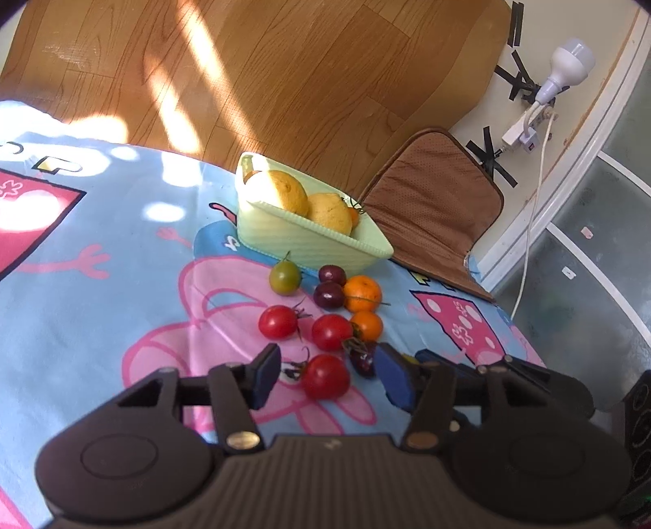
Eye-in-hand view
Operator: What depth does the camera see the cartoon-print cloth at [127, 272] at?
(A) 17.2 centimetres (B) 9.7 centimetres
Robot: (A) 17.2 centimetres
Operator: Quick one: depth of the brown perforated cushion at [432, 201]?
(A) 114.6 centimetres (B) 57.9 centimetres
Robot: (B) 57.9 centimetres
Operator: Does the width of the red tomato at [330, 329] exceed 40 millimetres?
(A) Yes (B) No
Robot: (B) No
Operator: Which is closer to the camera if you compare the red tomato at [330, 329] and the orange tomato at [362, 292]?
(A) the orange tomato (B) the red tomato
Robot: (B) the red tomato
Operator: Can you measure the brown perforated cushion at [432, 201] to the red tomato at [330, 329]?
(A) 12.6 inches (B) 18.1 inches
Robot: (B) 18.1 inches
